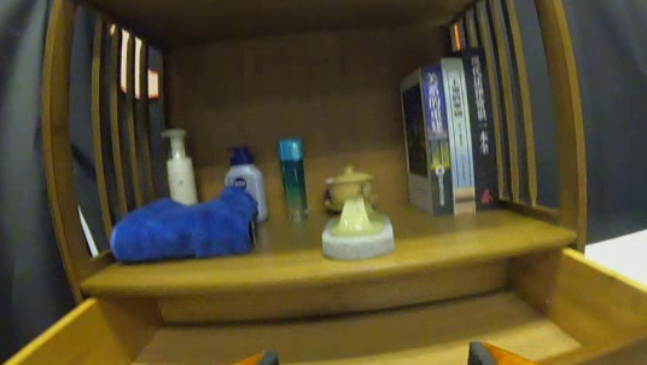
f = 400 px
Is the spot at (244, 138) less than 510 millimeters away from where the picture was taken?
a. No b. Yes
a

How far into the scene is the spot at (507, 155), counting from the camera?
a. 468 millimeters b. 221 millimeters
a

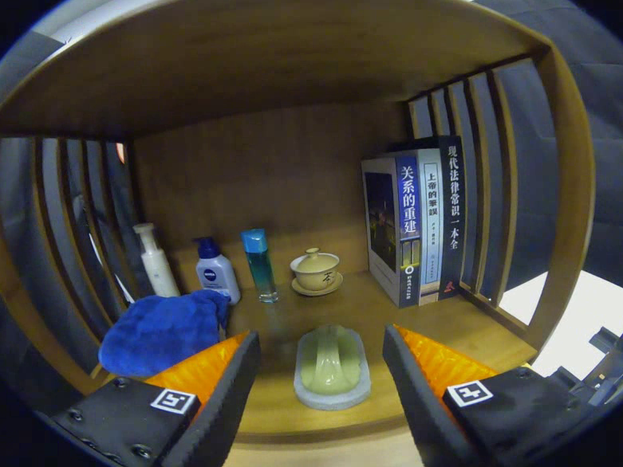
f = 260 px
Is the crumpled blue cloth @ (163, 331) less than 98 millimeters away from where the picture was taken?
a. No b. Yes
a

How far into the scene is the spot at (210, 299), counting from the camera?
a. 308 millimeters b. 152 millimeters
a

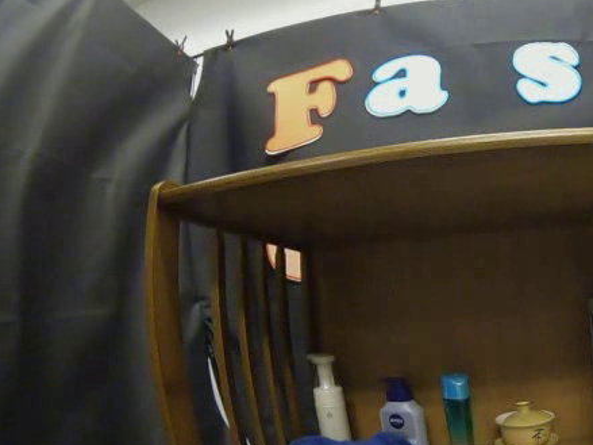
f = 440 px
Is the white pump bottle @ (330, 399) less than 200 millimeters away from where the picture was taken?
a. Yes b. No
b

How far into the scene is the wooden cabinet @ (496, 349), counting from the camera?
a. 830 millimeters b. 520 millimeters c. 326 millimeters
b

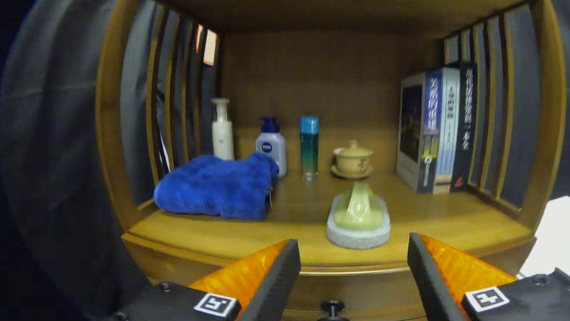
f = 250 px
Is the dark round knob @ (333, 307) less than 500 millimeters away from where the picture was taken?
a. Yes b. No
a

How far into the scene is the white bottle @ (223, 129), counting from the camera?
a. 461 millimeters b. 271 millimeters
a

